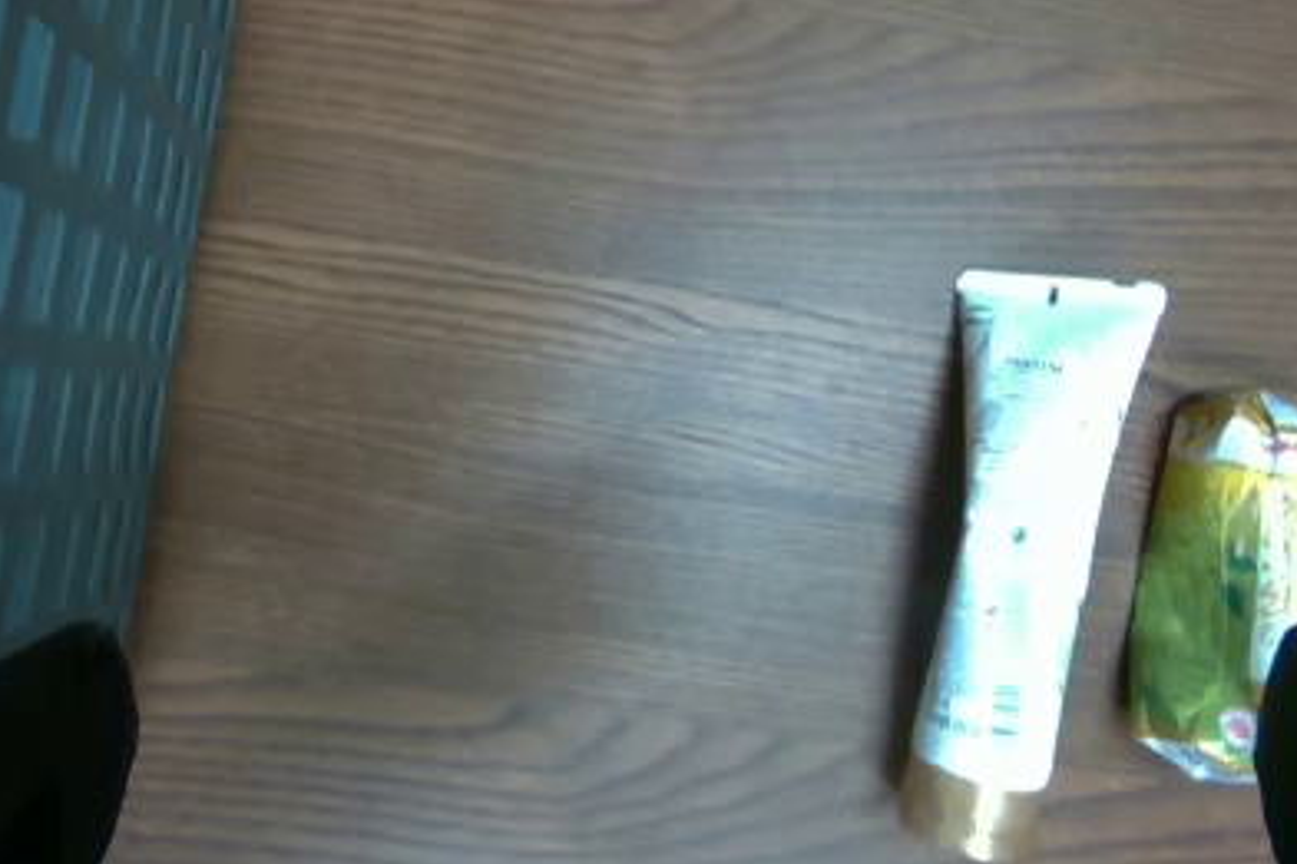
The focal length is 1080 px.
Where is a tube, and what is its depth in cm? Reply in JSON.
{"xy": [1053, 329], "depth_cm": 40.0}
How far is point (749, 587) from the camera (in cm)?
41.1
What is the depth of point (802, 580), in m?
0.413
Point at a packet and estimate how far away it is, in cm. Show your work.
Location: (1252, 478)
Edges: (1186, 769), (1272, 395)
Span in pixels = sqrt((1272 - 1186)**2 + (769 - 395)**2) = 384 px
Physical span ~ 14.1 cm
Depth = focal length * physical span / span in pixels = 1080 * 14.1 / 384 = 39.7 cm
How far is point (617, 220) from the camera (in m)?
0.422
